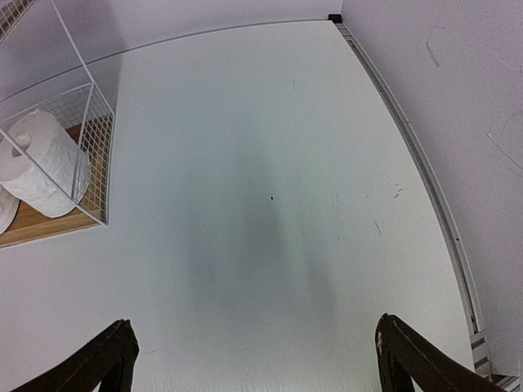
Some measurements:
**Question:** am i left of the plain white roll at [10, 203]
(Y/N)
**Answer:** N

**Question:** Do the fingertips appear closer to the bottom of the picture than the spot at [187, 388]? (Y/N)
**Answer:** N

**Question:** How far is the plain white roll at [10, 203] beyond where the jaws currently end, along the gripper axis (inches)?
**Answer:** 8.8 in

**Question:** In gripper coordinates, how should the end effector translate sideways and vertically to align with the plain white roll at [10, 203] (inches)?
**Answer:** 14.7 in left; 2.4 in down

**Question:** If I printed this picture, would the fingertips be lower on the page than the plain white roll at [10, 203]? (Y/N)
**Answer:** Y

